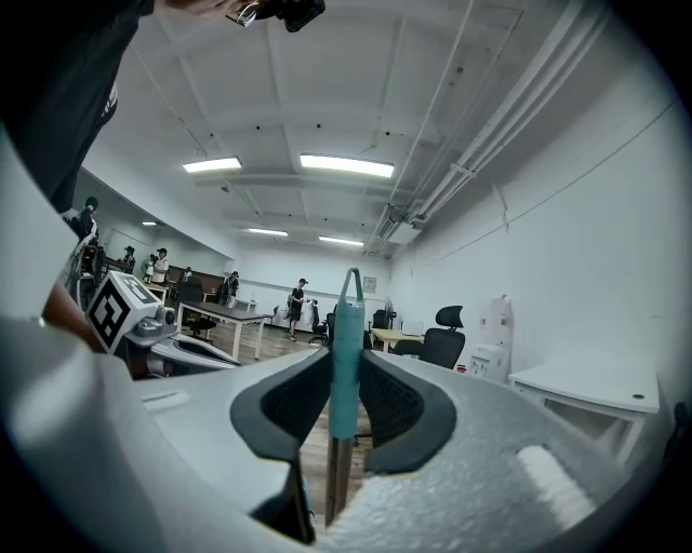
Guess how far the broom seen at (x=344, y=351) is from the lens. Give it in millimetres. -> 100 mm.
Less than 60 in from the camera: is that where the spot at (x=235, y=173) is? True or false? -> False.
